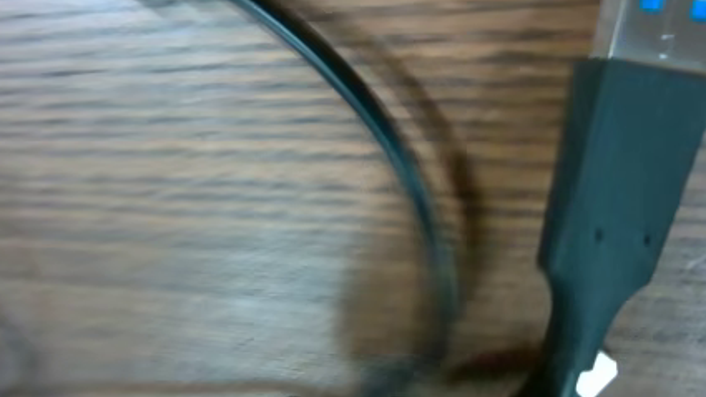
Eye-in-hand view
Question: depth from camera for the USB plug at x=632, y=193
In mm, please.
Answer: 69mm

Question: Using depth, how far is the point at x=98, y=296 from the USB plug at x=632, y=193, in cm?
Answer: 10.0cm

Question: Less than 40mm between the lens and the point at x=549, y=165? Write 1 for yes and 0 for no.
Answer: 0

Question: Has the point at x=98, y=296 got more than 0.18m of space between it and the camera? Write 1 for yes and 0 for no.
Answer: 0

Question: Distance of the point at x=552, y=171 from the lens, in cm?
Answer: 7.5cm

